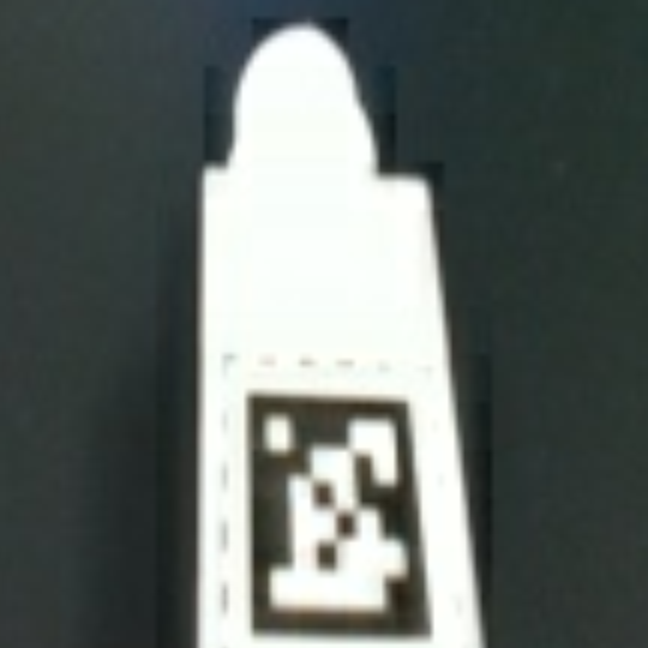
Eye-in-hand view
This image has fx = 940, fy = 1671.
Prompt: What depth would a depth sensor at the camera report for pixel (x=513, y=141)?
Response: roughly 0.187 metres

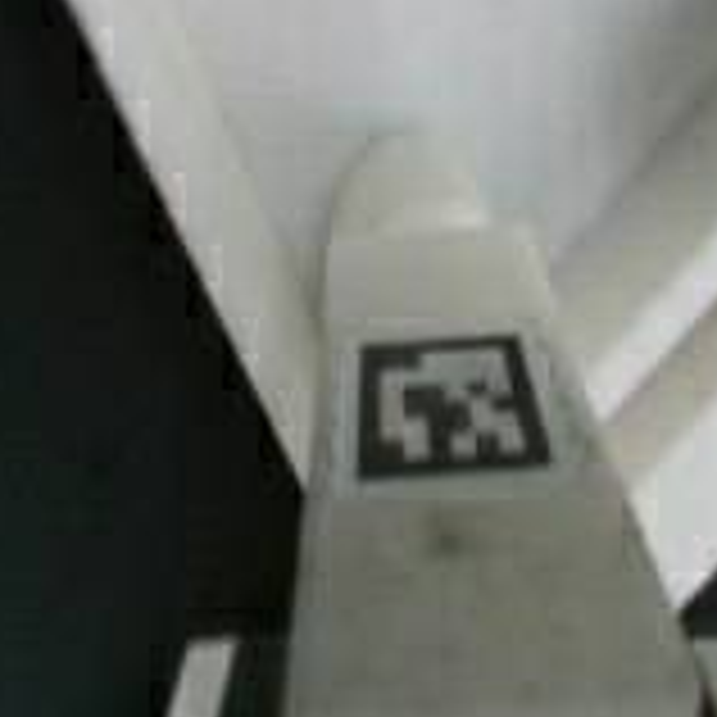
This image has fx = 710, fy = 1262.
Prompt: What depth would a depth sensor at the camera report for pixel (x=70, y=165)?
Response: roughly 0.138 metres

